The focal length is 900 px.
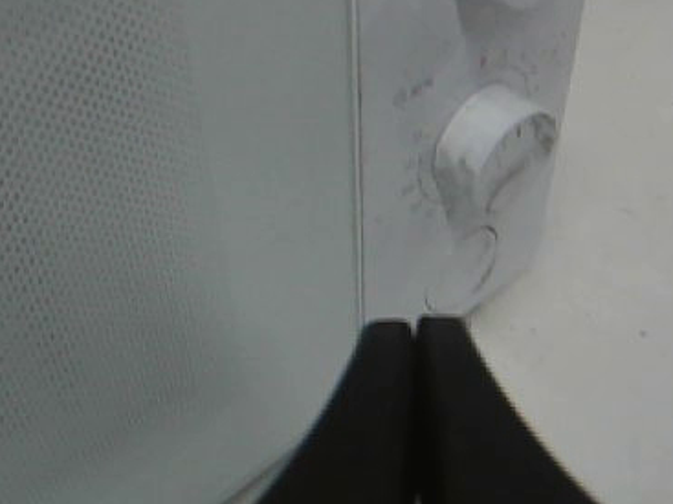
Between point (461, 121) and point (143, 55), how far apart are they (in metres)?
0.108

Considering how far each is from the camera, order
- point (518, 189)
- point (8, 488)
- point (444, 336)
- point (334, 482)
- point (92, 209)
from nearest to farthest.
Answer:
1. point (334, 482)
2. point (444, 336)
3. point (92, 209)
4. point (8, 488)
5. point (518, 189)

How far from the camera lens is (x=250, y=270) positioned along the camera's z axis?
0.752ft

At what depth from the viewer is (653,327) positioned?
1.176 feet

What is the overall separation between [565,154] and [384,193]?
0.203 m

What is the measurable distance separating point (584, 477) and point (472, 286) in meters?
0.074

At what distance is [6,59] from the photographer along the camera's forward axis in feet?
0.497

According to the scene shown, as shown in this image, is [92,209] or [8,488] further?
[8,488]

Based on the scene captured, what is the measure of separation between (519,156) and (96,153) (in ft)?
0.421

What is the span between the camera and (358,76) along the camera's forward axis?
0.215m

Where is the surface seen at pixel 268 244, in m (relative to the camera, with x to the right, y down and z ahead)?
(-0.017, -0.002, 0.229)

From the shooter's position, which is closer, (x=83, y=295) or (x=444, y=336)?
(x=444, y=336)

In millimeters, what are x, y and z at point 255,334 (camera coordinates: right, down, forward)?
(-21, 22, 247)

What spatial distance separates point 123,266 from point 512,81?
0.426 ft

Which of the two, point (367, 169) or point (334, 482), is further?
point (367, 169)

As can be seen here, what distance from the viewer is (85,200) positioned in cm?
18.0

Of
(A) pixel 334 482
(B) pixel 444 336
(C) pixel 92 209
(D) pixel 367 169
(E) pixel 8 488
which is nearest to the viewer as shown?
(A) pixel 334 482

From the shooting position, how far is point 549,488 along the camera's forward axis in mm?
81

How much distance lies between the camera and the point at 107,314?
203 mm

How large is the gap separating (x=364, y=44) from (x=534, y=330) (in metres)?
0.183

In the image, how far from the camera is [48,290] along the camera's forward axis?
187 mm

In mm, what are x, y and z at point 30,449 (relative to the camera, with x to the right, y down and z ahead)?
(-66, 42, 212)

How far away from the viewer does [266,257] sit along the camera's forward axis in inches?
9.10
